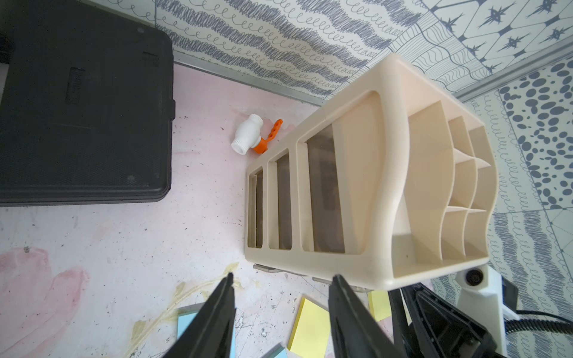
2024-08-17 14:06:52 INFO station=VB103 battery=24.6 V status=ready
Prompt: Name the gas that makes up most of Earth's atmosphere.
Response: Nitrogen

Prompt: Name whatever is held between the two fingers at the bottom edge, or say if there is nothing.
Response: Nothing

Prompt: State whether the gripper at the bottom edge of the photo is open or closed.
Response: Open

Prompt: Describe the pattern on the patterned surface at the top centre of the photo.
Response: Rows of dark wavy lines

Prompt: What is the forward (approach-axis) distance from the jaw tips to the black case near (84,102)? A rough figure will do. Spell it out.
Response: seventeen centimetres

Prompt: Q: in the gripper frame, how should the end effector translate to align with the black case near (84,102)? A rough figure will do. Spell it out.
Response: left: twenty-two centimetres and up: five centimetres

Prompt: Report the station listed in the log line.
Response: The station listed is VB103.

